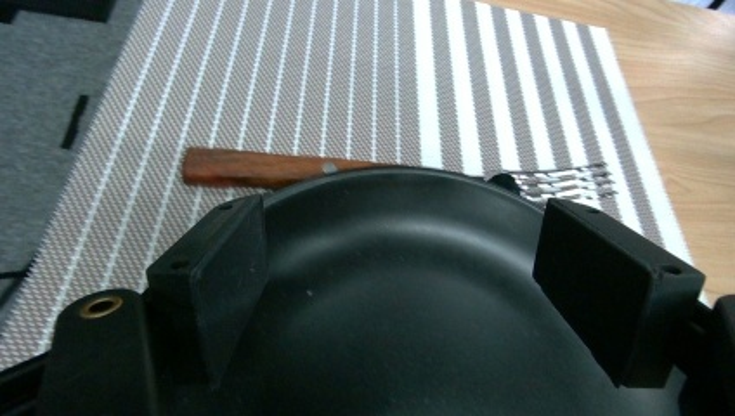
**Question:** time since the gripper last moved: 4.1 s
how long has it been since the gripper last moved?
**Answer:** 4.1 s

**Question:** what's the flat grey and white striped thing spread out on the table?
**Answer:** a placemat

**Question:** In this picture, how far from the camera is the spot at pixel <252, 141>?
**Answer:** ~0.179 meters

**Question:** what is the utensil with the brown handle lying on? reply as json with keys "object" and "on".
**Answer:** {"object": "utensil with brown handle", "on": "striped mat"}

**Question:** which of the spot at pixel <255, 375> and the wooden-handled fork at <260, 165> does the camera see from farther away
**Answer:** the wooden-handled fork at <260, 165>

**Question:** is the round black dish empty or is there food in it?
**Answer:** the part of it in view looks empty.

